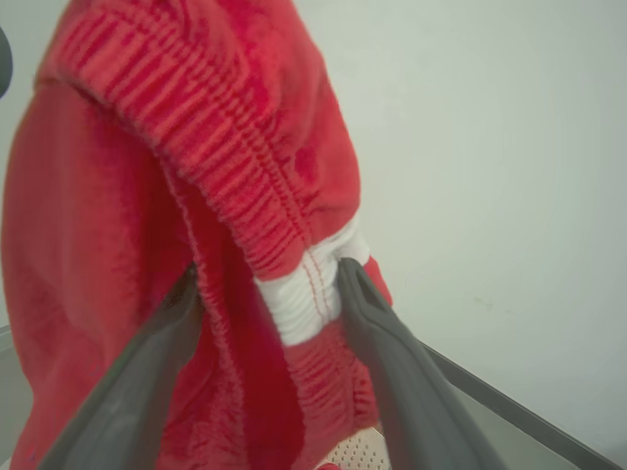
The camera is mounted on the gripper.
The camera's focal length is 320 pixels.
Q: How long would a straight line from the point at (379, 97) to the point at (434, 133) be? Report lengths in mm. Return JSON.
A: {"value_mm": 133}
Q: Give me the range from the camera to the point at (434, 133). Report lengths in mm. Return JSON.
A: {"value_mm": 582}
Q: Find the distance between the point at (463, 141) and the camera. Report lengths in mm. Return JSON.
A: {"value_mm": 551}
